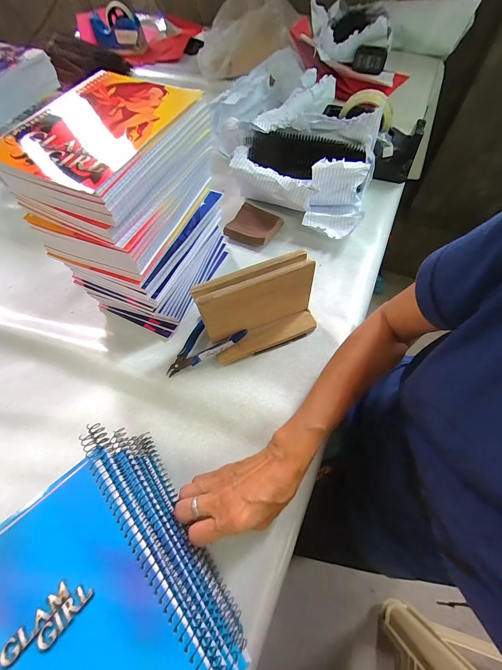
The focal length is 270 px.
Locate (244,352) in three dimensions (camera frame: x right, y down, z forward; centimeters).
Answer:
(-0.9, 2.5, 40.5)

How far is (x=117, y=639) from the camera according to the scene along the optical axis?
0.187m

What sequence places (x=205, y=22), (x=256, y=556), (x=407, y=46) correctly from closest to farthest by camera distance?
1. (x=256, y=556)
2. (x=407, y=46)
3. (x=205, y=22)

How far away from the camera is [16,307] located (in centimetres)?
46.8

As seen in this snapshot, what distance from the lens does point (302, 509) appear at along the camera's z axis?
0.327 metres

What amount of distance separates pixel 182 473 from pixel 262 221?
1.463 feet

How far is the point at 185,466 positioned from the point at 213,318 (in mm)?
189

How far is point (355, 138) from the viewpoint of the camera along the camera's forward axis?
53.7cm

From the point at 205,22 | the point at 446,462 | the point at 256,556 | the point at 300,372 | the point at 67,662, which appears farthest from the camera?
the point at 205,22

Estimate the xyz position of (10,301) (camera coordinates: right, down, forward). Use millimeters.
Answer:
(-418, -59, 476)

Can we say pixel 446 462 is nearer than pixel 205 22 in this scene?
Yes

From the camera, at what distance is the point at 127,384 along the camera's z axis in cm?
39.0

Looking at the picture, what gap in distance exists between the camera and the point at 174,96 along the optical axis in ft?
1.050

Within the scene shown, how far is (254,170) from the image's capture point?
1.599 ft

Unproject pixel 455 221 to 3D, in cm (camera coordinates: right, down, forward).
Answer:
(96.9, -53.7, 129.8)

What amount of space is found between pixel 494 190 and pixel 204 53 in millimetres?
1297

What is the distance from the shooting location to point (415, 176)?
1.236m

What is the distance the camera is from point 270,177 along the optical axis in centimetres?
48.3

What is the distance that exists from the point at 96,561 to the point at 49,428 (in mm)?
233

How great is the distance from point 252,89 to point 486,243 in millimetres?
724

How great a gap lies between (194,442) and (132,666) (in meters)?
0.193

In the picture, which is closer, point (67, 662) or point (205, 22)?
point (67, 662)

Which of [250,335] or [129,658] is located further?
[250,335]
